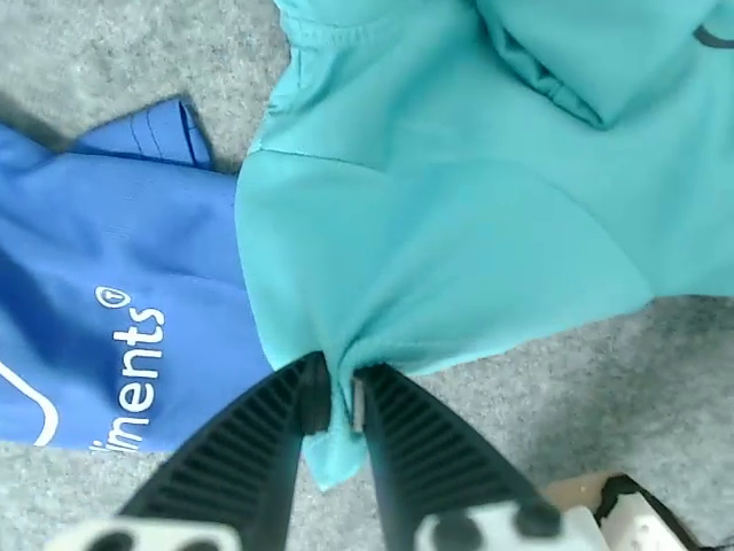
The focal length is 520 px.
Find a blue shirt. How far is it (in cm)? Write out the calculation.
Pixel: (104, 276)
Opposite edges: (135, 111), (135, 451)
Size in the image = 451 - 111 = 340 px
Physical size ≈ 13.9 cm
Distance from the camera = focal length * physical size / size in the image = 520 * 13.9 / 340 = 21.3 cm
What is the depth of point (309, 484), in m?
0.246
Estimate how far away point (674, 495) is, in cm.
24.3
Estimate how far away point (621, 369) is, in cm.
22.3
